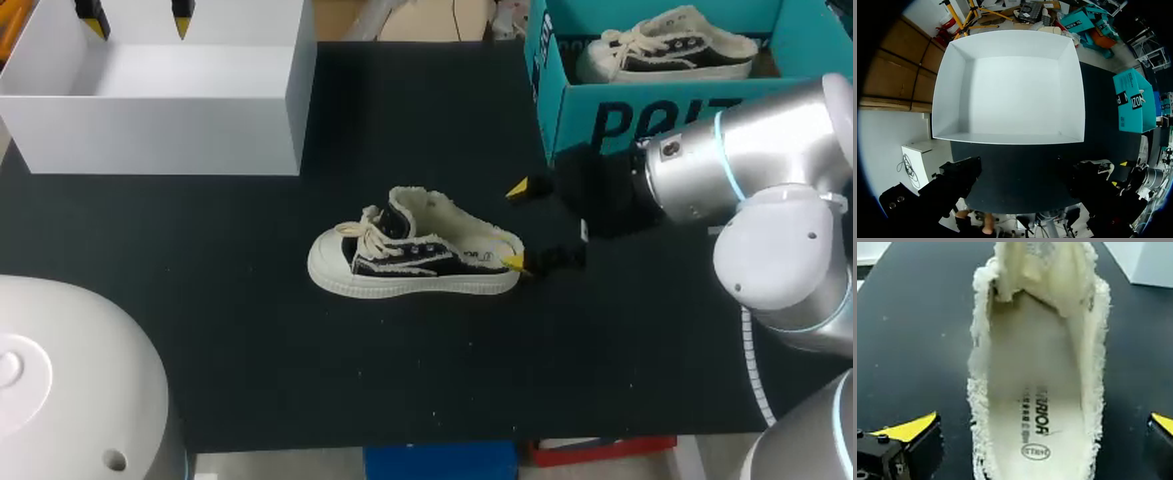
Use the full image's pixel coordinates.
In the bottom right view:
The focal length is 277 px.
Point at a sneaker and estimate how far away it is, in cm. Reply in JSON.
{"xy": [1034, 366], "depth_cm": 20.6}
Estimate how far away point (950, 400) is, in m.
0.205
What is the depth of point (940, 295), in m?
0.311
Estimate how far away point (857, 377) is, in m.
0.201
